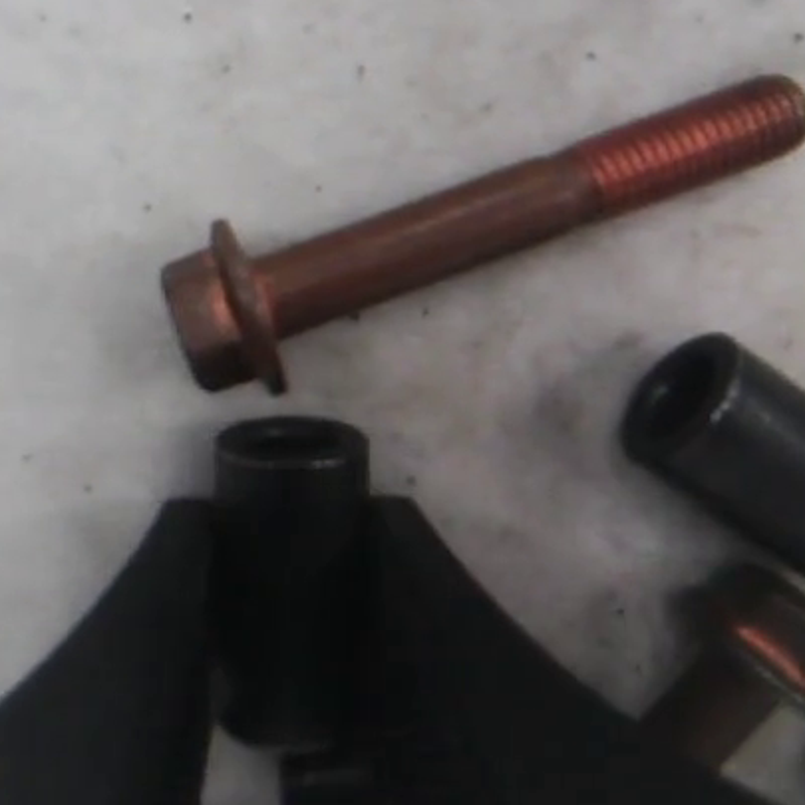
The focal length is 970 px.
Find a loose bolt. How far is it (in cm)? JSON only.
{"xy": [450, 247], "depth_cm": 10.4}
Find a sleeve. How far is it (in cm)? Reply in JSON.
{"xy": [287, 593], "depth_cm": 10.4}
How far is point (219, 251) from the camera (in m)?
0.102
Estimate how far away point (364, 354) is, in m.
0.115
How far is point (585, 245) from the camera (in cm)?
11.4
